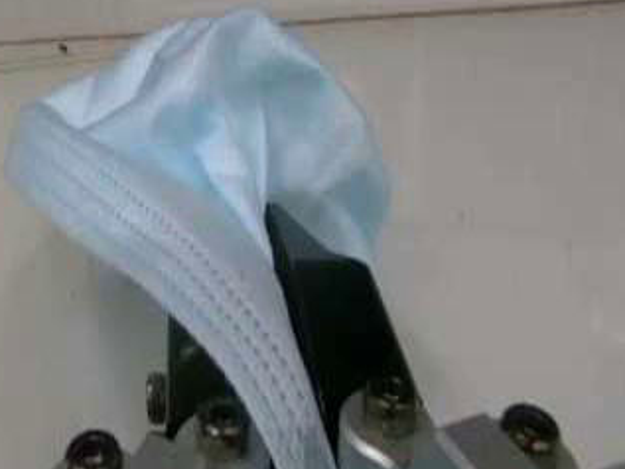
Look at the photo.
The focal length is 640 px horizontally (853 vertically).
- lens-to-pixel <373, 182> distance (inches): 6.3
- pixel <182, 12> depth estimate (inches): 12.2
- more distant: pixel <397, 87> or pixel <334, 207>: pixel <397, 87>
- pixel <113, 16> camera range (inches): 12.4
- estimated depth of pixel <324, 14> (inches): 11.6
